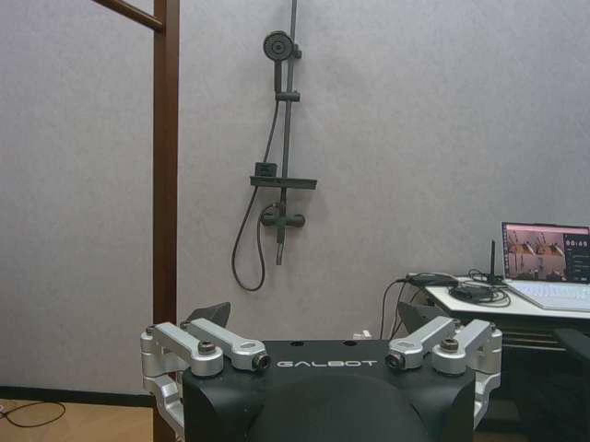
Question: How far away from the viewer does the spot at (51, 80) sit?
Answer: 139.2 cm

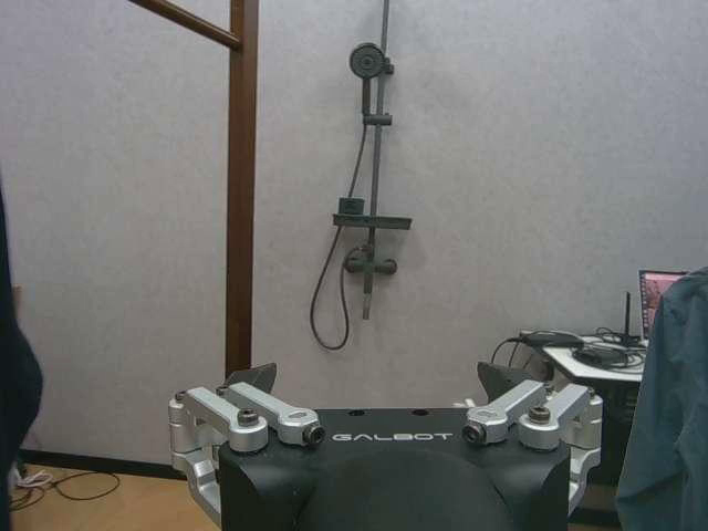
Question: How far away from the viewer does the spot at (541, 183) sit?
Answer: 138.6 cm

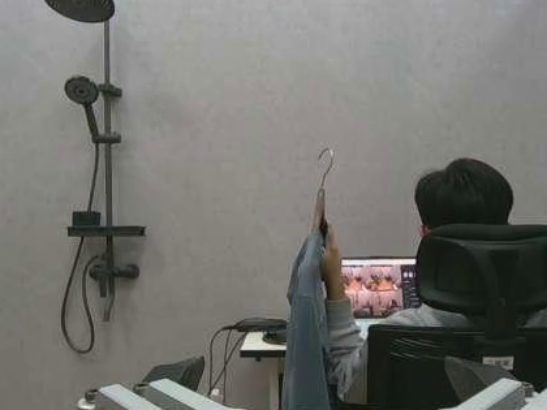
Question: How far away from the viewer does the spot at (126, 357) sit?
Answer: 176.8 cm

